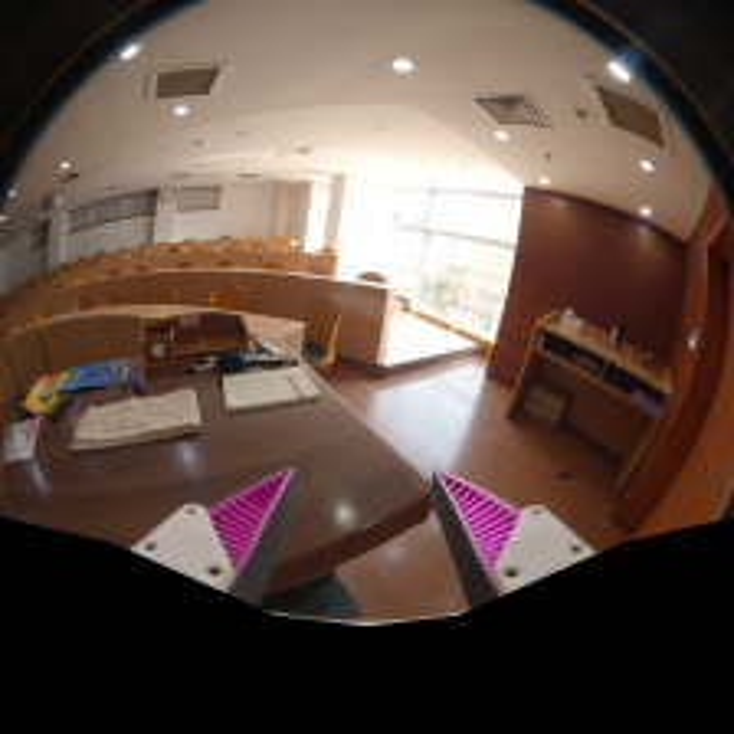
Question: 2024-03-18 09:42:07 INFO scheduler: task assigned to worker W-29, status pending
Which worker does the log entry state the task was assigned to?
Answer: The task was assigned to worker W-29.

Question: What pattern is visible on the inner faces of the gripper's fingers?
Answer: Parallel ridges or stripes

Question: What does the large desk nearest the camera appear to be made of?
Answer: Polished wood

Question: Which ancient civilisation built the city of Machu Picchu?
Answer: The Inca civilisation

Question: Could you check if the shelf seen at x=591, y=378 is closer to the camera than 3.2 metres?
Answer: yes

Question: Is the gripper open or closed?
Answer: The gripper is open.

